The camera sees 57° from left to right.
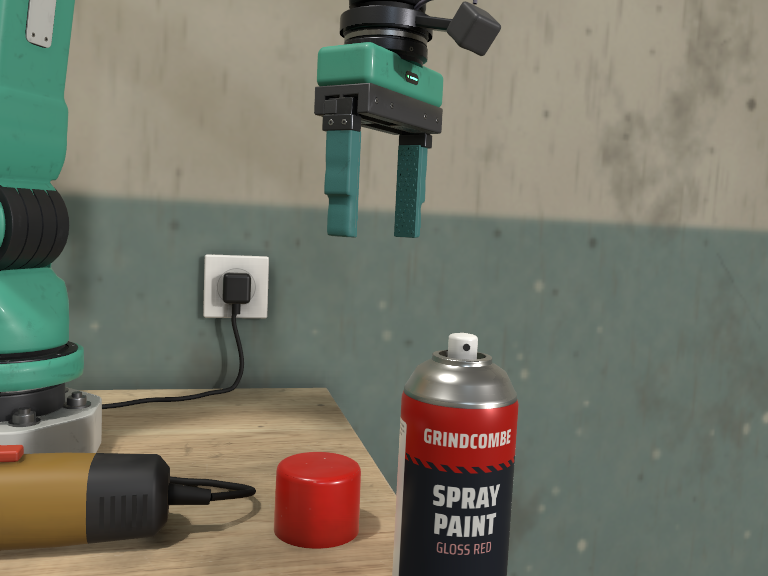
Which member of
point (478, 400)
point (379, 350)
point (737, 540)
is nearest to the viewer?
point (478, 400)

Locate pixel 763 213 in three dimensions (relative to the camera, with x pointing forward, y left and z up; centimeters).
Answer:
(113.4, -61.4, 12.0)

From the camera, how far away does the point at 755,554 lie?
1.203 meters

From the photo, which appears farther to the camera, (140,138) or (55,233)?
(140,138)

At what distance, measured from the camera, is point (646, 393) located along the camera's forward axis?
1118 mm

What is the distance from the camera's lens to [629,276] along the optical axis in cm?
108.8

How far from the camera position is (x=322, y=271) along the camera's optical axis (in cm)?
97.4

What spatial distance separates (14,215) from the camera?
603 millimetres

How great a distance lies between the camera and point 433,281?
1.014m

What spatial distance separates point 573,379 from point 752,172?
17.40 inches

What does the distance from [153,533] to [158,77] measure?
0.611 m

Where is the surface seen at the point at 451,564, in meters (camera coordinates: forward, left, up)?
(0.365, -0.035, -0.144)

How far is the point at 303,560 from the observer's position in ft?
1.603

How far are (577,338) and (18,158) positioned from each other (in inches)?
31.31

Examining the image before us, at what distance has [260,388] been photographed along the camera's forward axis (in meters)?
0.964

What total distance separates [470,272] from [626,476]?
430 mm

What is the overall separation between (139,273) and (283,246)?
19.1cm

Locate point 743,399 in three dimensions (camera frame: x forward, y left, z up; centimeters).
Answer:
(116.3, -59.6, -18.5)

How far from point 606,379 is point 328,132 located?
764 mm

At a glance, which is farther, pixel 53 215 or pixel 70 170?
pixel 70 170

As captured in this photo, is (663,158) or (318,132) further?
(663,158)

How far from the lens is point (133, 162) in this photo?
901mm

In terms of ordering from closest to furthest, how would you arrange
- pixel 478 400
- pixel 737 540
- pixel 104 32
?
1. pixel 478 400
2. pixel 104 32
3. pixel 737 540
